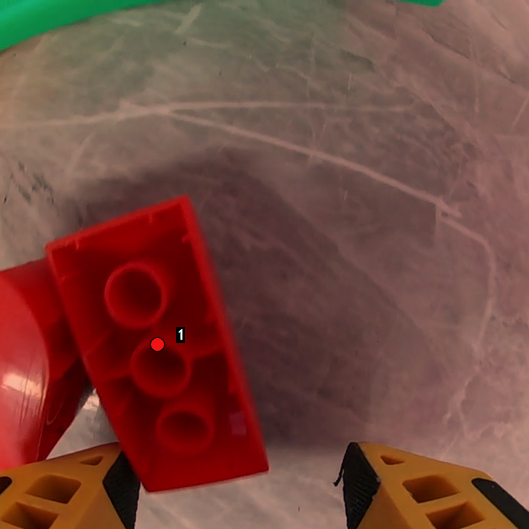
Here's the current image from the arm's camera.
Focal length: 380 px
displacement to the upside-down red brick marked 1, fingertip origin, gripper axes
The move is 18 mm left, 38 mm up and 2 mm forward.
